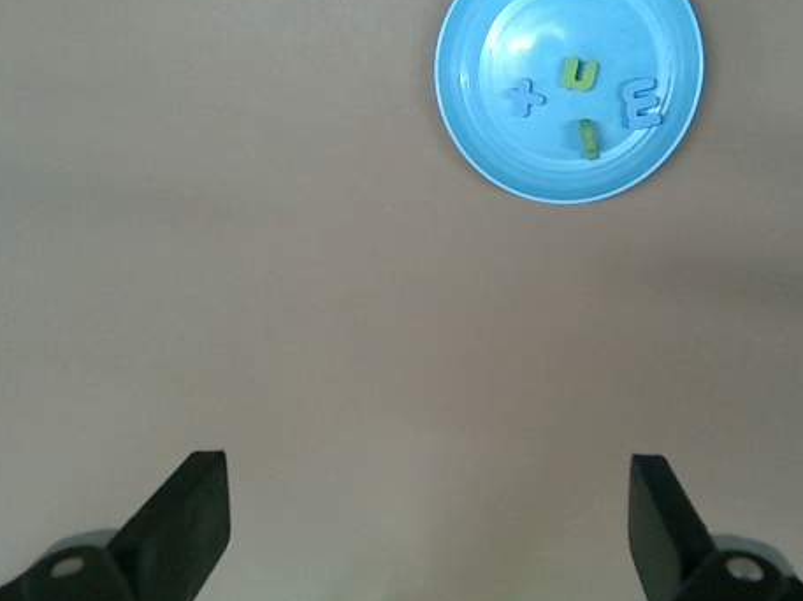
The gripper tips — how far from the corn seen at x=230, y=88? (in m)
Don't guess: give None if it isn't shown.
None
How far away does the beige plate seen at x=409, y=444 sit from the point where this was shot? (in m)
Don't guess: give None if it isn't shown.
None
Where in the image do you see the blue plate, and how far from the camera (in m)? Don't guess: give None if it isn't shown.
x=571, y=67, 0.521 metres
